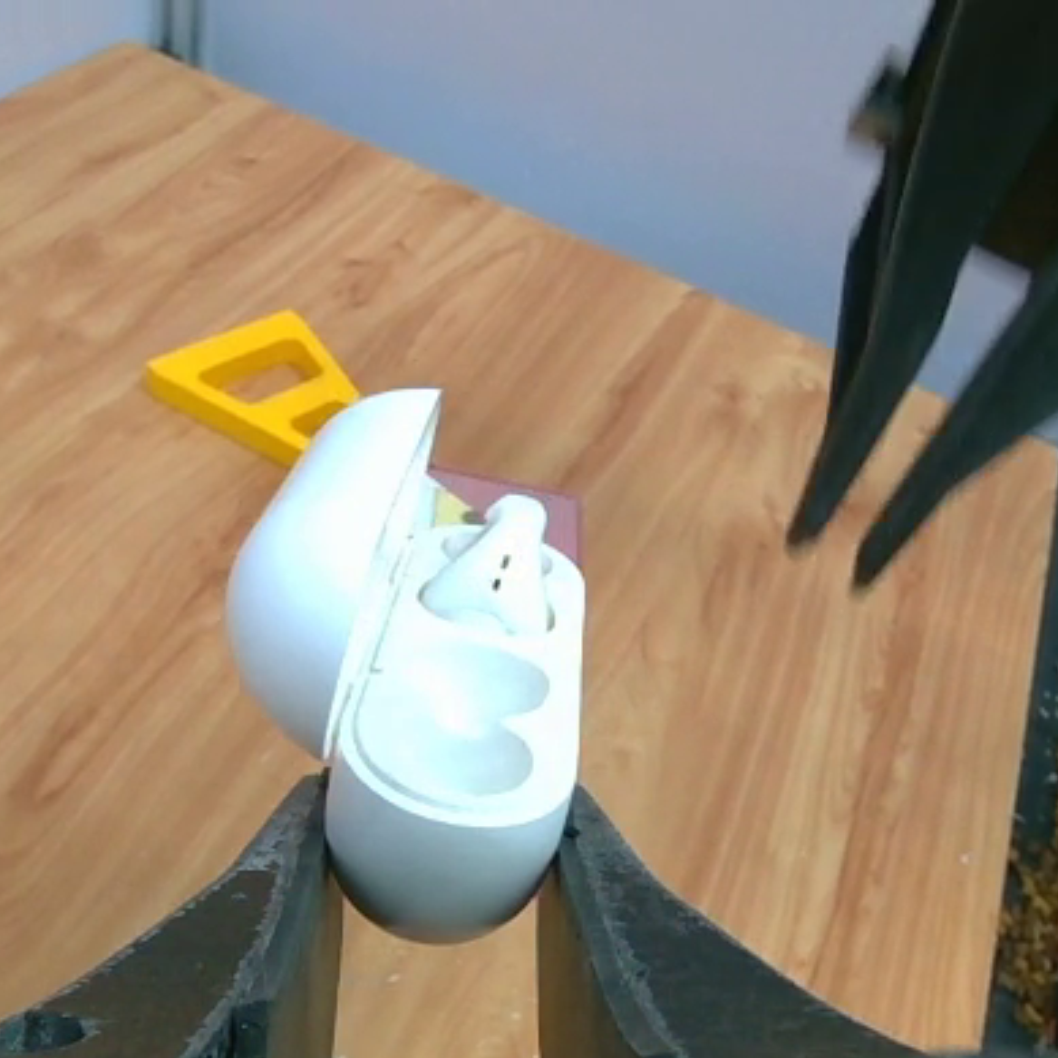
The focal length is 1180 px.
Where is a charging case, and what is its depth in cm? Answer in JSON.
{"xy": [431, 705], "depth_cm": 11.4}
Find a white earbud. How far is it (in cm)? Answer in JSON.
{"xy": [488, 591], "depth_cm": 12.5}
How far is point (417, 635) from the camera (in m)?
0.12
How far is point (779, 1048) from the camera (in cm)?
7.3
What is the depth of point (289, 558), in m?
0.11
